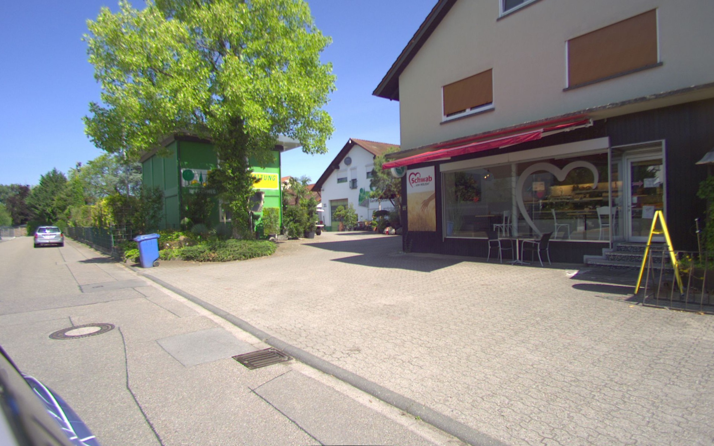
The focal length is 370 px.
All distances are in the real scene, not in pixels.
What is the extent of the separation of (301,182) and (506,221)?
1591 centimetres

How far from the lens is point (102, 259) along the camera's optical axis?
14.3 meters

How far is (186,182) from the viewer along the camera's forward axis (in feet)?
64.3

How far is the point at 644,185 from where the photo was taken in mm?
11156

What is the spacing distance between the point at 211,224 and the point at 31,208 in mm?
81076

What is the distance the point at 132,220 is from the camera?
1763cm

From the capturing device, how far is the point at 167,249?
13890mm

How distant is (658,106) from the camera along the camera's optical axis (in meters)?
8.14

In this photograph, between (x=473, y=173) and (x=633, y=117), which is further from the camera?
(x=473, y=173)

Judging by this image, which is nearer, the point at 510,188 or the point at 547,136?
the point at 547,136

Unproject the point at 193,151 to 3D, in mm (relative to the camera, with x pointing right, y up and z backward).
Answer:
(-8438, 3678, -19874)

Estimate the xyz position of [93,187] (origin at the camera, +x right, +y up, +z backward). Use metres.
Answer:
(-45.11, 5.77, -64.90)

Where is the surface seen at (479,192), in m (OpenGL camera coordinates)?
(4.86, 1.08, -14.11)

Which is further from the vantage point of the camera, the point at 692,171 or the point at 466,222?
the point at 466,222

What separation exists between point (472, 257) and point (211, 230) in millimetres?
11012

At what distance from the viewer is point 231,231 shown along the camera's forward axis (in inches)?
587

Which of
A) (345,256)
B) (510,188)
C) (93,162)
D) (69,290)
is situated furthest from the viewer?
(93,162)

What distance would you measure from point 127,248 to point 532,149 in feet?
47.1

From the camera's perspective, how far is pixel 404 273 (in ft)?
28.2

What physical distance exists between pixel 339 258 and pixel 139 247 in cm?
677

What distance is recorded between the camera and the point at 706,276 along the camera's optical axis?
611cm

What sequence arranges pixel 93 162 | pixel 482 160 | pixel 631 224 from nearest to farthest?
1. pixel 631 224
2. pixel 482 160
3. pixel 93 162

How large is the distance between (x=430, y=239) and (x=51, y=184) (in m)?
92.2
